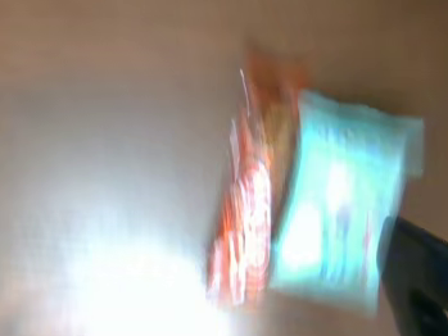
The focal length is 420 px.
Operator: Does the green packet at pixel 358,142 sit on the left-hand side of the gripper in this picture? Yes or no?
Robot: no
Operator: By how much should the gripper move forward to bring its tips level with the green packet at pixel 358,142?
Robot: around 18.7 cm
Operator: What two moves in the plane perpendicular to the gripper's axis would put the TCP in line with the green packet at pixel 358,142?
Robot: right: 13.2 cm, down: 7.1 cm
